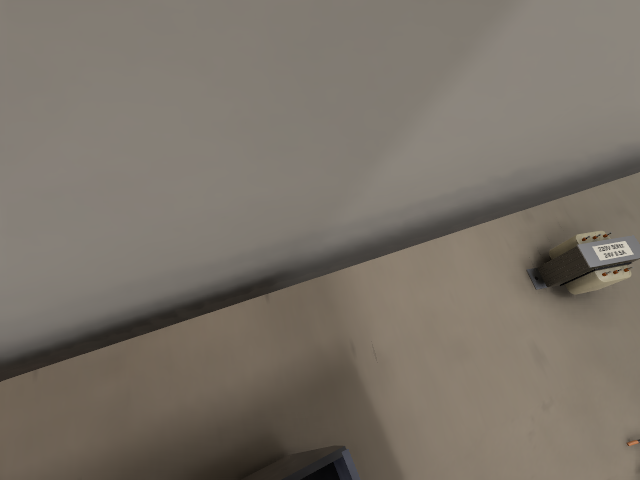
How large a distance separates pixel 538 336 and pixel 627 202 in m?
0.240

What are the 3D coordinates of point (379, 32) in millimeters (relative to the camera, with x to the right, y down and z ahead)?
(28, -96, 169)

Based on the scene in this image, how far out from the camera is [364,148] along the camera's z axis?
0.251 m

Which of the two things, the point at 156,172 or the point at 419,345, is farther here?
the point at 419,345

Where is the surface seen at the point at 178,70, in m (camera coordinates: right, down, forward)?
(-0.057, -0.068, 0.147)

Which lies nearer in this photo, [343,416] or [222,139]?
[222,139]

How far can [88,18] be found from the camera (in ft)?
0.391

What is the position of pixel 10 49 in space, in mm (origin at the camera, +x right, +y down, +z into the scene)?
(-100, -62, 118)

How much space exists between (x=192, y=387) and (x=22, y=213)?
167mm

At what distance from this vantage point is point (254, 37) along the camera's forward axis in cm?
14.7

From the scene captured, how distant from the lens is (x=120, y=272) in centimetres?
27.2

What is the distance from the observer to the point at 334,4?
5.83 inches

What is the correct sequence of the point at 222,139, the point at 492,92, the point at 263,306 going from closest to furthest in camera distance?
1. the point at 222,139
2. the point at 492,92
3. the point at 263,306

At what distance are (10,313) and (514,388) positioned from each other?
0.405m

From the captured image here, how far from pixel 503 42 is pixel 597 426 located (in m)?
0.325

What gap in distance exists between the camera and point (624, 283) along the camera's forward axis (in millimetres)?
391

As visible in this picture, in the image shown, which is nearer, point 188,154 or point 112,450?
point 188,154

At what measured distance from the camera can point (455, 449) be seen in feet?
0.952

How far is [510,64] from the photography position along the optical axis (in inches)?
9.04

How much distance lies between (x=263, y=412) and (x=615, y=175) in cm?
69.4

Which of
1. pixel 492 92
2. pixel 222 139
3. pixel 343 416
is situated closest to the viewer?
pixel 222 139

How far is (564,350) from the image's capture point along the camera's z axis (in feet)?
1.129

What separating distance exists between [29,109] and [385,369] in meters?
0.286
